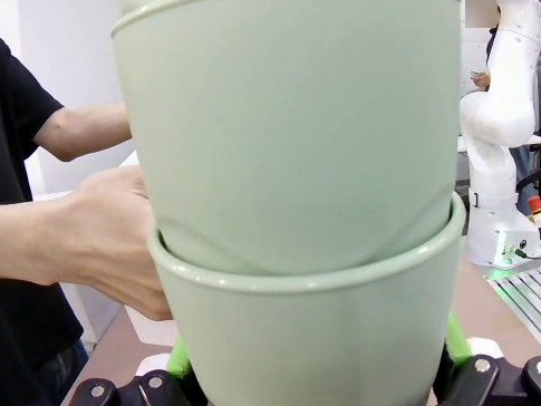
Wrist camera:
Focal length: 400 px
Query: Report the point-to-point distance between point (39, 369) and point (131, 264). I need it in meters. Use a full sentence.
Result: The distance from point (39, 369) to point (131, 264) is 0.44 meters.
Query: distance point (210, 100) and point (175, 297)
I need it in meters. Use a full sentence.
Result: The distance separating point (210, 100) and point (175, 297) is roughly 0.04 meters.
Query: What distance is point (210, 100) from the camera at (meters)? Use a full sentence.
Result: From the lens, point (210, 100) is about 0.06 meters away.
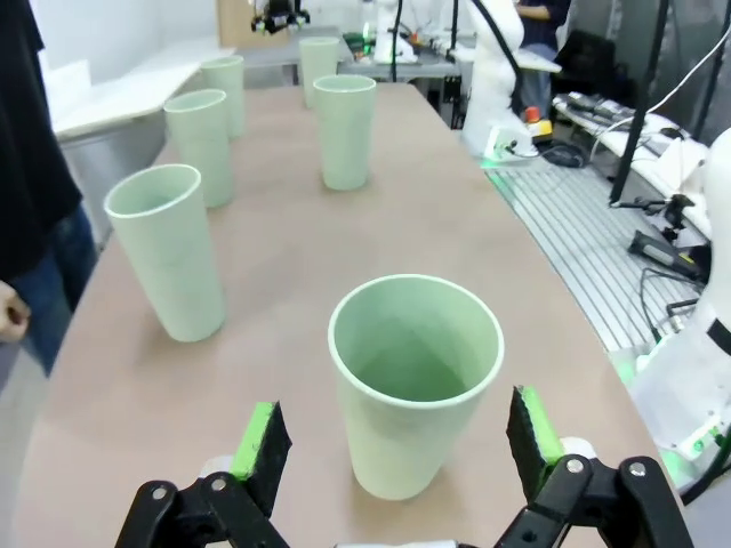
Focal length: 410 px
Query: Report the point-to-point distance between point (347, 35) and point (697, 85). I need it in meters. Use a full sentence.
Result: The distance from point (347, 35) to point (697, 85) is 2.62 meters.
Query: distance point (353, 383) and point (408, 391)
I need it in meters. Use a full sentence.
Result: The distance separating point (353, 383) and point (408, 391) is roughly 0.13 meters.
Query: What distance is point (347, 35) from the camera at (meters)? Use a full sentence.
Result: From the lens, point (347, 35) is about 2.53 meters away.
